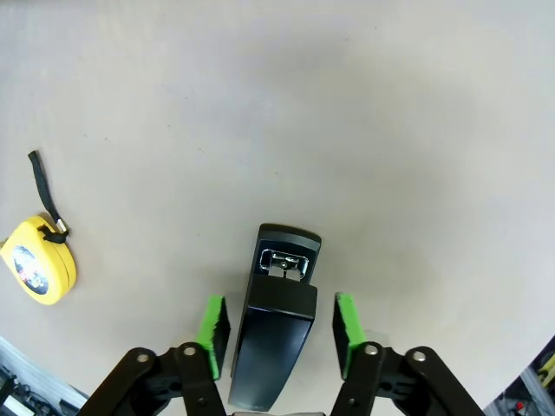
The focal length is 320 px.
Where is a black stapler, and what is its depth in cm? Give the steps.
Location: (276, 343)
Opposite edges: (243, 313), (312, 326)
Apparent span = √((312 - 243)² + (326 - 313)²) = 70 px
True span ≈ 2.8 cm
Distance = focal length · true span / apparent span = 320 · 2.8 / 70 = 12.8 cm
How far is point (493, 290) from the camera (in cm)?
17.0
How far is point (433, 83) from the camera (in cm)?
12.9
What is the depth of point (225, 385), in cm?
21.5
